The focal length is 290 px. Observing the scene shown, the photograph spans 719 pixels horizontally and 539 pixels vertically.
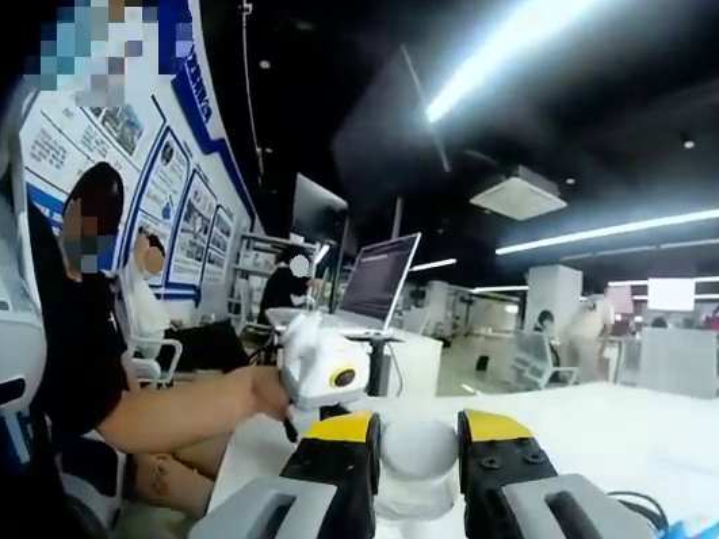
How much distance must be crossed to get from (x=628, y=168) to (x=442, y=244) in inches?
147.64

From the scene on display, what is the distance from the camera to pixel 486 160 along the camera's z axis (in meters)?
2.806

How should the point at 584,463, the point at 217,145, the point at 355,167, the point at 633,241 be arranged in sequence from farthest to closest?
the point at 633,241 → the point at 217,145 → the point at 355,167 → the point at 584,463

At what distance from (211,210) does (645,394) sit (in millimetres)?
3866

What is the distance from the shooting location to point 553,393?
65.0 cm

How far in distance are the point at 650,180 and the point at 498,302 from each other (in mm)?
3609

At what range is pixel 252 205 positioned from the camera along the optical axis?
4.959 meters

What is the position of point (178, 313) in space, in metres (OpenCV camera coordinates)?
(-1.878, 0.403, 2.477)

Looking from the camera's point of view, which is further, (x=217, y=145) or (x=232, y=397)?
(x=217, y=145)

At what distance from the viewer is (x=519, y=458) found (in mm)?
59

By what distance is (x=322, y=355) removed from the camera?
0.798ft

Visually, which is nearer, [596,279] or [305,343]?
[305,343]

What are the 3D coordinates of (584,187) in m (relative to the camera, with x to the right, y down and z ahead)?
(2.615, -1.050, 2.555)

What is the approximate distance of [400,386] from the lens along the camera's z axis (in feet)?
6.025

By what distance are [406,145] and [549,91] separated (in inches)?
80.36

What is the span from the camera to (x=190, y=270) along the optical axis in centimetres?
270.5

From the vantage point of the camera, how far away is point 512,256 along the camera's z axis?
16.617 ft
